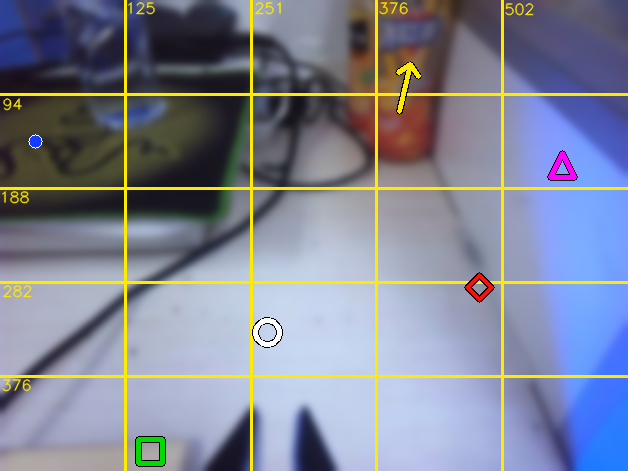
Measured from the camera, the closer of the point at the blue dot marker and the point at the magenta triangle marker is the point at the magenta triangle marker.
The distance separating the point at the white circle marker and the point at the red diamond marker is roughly 14.6 cm.
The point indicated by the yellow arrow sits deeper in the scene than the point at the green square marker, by 16.1 cm.
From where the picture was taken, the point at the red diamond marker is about 30.5 cm away.
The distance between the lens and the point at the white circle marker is 27.7 cm.
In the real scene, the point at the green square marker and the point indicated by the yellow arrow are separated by 33.5 cm, point to point.
